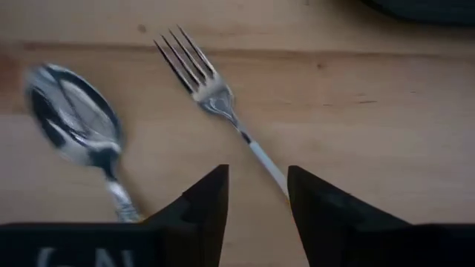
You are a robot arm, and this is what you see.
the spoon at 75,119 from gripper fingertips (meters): 0.117
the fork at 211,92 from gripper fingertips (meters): 0.063
